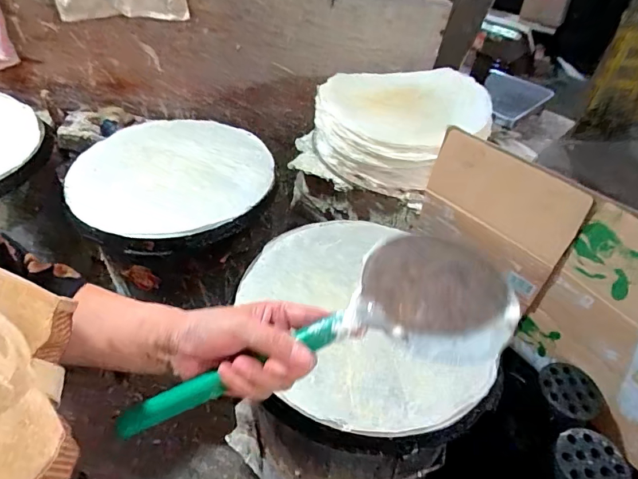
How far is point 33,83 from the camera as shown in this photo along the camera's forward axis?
1.204 m

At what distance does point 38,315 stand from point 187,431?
1041mm

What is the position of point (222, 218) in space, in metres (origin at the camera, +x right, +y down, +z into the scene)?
(-0.161, -0.035, 0.719)

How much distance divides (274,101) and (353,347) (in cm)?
95.4

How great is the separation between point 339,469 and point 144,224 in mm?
472

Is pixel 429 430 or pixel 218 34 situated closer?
pixel 429 430

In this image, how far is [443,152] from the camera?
77.4 centimetres

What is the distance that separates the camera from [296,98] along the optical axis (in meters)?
1.270

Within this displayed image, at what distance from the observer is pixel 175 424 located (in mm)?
1200

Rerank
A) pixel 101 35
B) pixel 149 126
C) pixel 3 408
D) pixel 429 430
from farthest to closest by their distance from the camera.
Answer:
pixel 101 35 → pixel 149 126 → pixel 429 430 → pixel 3 408

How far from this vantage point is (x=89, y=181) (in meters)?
0.773

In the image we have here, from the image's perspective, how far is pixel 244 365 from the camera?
1.030ft

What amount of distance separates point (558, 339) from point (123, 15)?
1214 millimetres

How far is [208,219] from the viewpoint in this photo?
0.714 m

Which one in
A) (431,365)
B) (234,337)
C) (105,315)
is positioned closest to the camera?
(234,337)

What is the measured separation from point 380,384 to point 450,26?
1154 millimetres

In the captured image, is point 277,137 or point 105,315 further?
point 277,137

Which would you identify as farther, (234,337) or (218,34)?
(218,34)

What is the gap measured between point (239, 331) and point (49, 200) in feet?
2.415

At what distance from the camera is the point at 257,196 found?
0.771m

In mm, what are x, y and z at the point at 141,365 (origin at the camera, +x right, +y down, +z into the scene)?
(-142, 101, 344)

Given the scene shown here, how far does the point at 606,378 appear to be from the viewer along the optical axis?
2.263 ft

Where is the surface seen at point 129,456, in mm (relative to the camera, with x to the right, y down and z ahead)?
(-501, 576, 1140)
